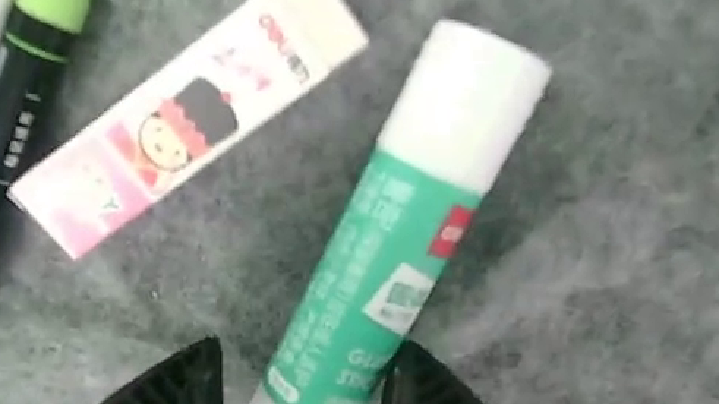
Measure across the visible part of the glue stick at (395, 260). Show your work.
Actual size ≈ 1.9 cm
Endpoints: (335, 230), (436, 280)
Size in pixels = √((436 - 335)² + (280 - 230)²) = 113 px
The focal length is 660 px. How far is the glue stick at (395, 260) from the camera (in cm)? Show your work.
Distance from the camera = focal length × actual size / size in pixels = 660 × 1.9 / 113 = 11.1 cm
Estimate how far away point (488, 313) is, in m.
0.129
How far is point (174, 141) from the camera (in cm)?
10.5
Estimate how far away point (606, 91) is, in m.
0.115
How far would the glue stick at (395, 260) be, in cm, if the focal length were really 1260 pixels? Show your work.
Distance from the camera = focal length × actual size / size in pixels = 1260 × 1.9 / 113 = 21.2 cm
